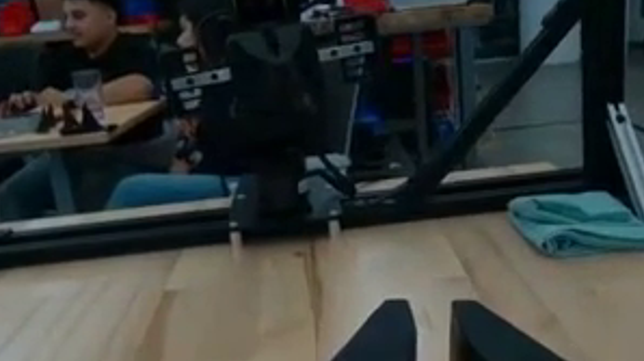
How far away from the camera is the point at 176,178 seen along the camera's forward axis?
181.7 cm

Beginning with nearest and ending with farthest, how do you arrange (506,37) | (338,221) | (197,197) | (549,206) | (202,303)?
(202,303), (549,206), (338,221), (197,197), (506,37)

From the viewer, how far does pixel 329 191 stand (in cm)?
80.5

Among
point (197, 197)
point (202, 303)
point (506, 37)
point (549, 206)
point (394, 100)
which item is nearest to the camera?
point (202, 303)

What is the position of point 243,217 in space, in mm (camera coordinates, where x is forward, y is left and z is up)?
(773, 85, -41)

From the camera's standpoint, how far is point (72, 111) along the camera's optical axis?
2092mm

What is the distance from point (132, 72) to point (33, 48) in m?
0.834

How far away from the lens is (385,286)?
613mm

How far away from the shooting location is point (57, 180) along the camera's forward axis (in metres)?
2.256

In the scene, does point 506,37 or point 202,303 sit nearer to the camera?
point 202,303

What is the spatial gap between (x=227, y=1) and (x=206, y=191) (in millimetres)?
1145

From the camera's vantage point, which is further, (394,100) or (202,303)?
(394,100)

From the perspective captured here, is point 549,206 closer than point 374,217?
Yes

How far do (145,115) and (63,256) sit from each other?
1.495 meters

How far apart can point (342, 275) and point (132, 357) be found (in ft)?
0.660

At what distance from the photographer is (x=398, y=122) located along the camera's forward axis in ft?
10.764

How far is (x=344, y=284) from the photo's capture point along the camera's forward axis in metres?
0.624

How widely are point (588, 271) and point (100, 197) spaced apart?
197.5cm

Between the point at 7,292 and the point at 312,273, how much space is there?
304mm

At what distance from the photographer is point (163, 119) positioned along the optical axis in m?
2.427

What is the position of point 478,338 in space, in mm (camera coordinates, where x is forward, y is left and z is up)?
(89, -20, -21)

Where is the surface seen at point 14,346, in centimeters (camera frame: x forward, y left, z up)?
(58.3, 25.1, -13.7)

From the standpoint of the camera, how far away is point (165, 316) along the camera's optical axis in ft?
1.980
